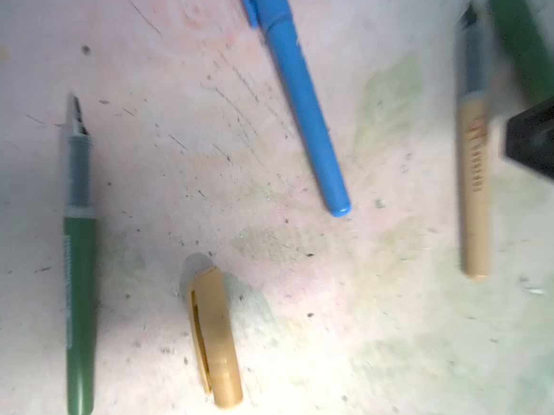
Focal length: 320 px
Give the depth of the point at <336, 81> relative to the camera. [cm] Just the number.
15.0
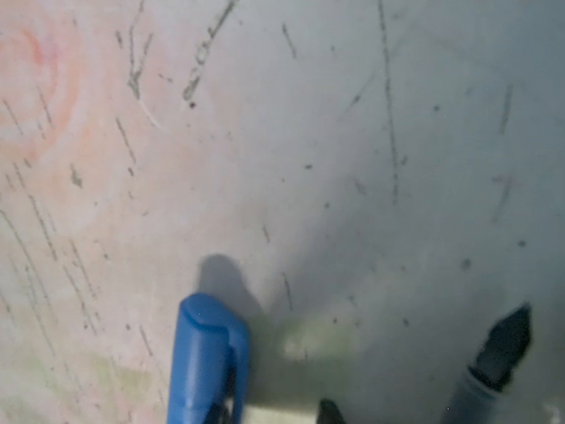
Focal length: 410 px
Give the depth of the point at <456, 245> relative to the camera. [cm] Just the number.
8.0
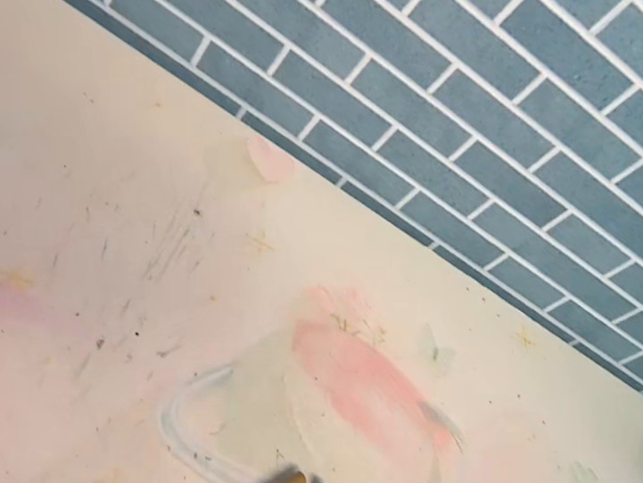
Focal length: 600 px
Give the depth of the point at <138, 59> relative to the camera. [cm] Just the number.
52.1
